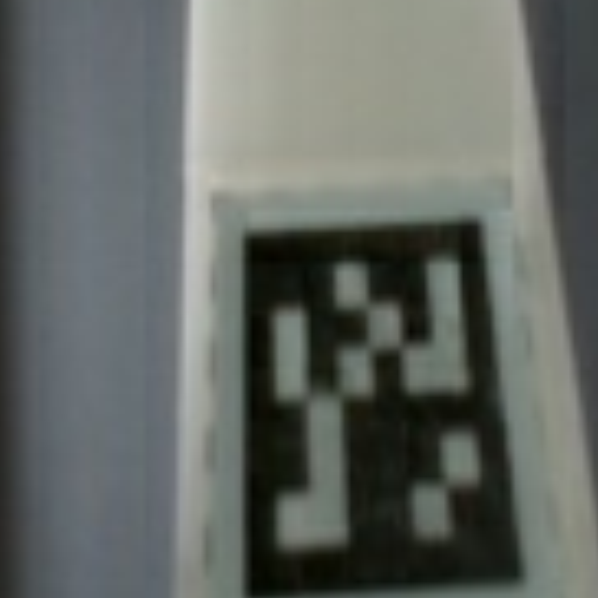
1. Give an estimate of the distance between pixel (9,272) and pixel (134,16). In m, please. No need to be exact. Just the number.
0.04
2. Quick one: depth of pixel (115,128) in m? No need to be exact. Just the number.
0.18
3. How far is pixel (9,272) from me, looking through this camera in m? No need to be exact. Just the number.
0.19
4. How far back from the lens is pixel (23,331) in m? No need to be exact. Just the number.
0.19
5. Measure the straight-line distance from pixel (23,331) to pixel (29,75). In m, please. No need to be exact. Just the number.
0.03
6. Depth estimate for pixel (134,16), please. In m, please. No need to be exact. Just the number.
0.17
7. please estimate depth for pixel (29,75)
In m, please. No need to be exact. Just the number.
0.18
